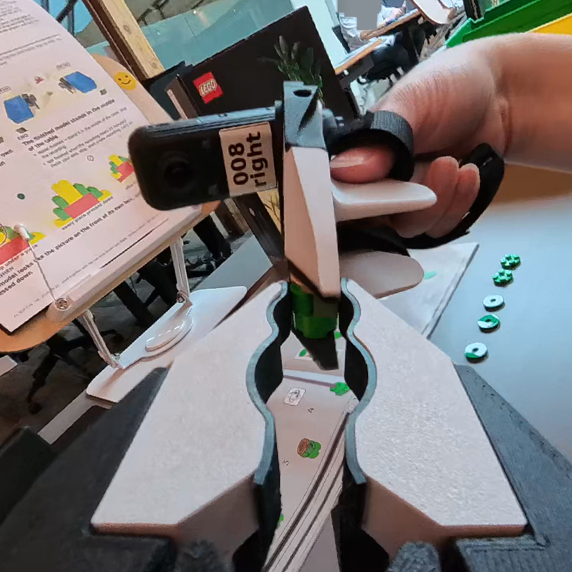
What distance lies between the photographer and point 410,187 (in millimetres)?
166

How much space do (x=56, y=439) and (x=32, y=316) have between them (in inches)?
7.45

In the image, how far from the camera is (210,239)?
266.7 cm

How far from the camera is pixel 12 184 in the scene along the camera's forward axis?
0.462 m

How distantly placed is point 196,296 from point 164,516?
0.636m

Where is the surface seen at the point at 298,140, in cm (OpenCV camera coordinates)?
(0.6, -5.2, 16.3)

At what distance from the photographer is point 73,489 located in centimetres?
6.9

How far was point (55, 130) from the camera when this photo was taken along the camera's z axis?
1.642 ft

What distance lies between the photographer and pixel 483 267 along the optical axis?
38.1 centimetres

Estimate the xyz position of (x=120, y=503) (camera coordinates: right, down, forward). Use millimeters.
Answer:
(-26, 35, 66)

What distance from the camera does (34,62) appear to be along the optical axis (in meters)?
0.513

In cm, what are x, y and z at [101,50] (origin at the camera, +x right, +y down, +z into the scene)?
(-167.2, -213.5, 429.1)

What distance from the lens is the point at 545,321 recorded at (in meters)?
0.289

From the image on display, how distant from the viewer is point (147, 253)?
1.624ft
